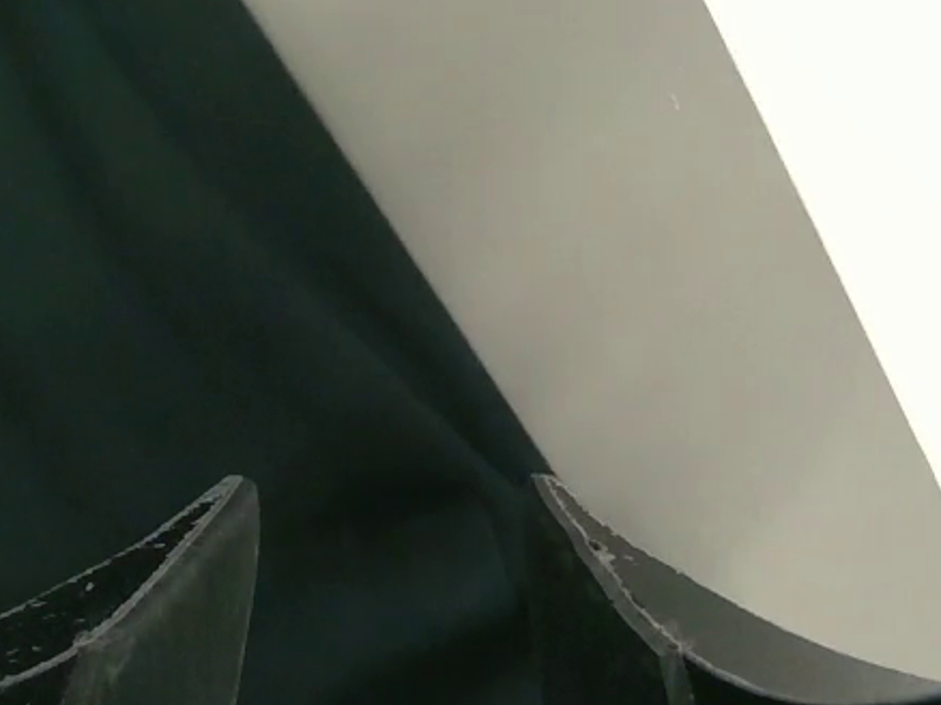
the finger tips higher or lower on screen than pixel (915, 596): higher
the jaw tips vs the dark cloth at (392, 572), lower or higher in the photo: higher
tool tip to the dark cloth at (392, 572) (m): 0.034
